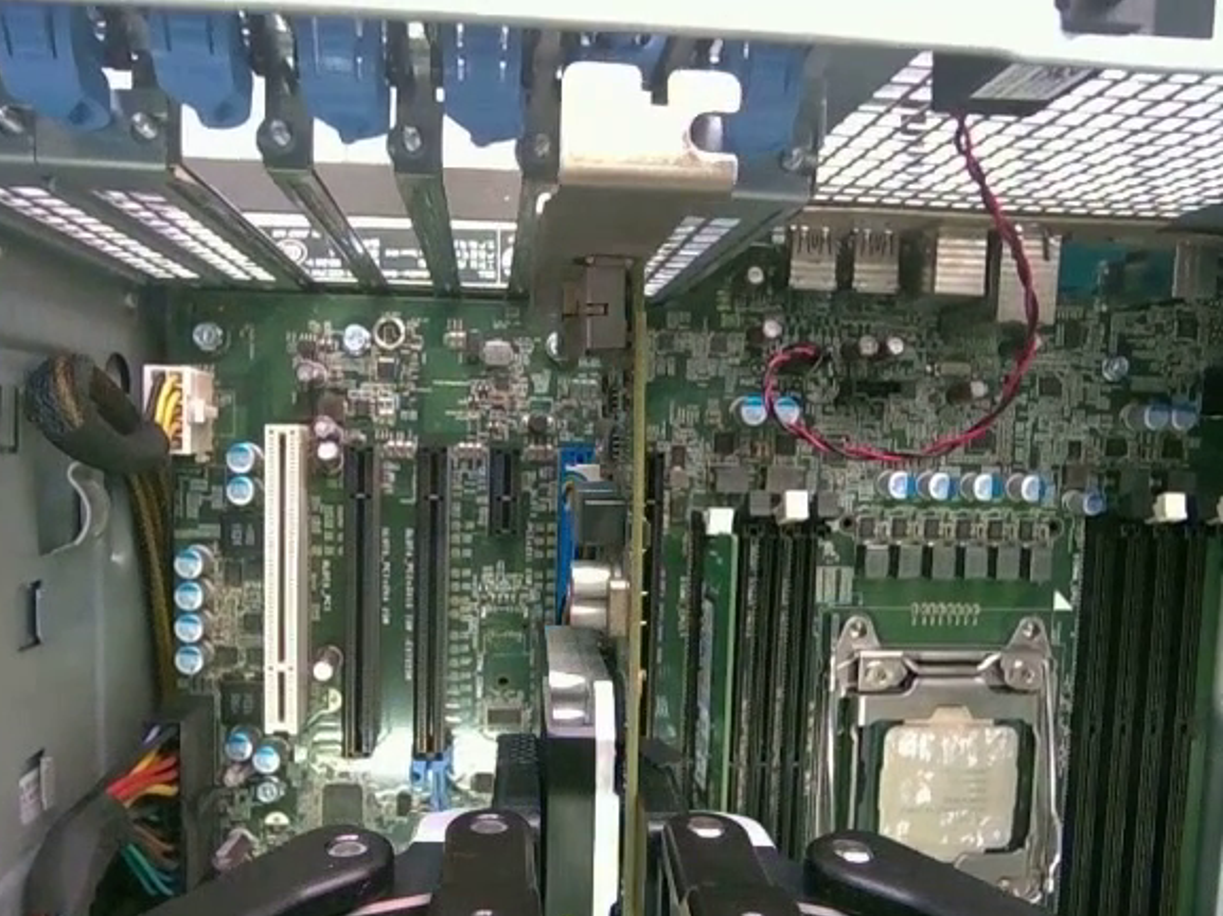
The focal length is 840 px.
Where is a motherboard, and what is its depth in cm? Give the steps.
Position in the image: (872, 626)
Edges: (176, 561), (1185, 575)
Apparent size = √((1185 - 176)² + (575 - 561)²) = 1009 px
True size ≈ 30.1 cm
Depth = focal length · true size / apparent size = 840 · 30.1 / 1009 = 25.1 cm
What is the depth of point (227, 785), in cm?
23.7
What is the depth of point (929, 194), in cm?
19.8
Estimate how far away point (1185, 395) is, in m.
0.26
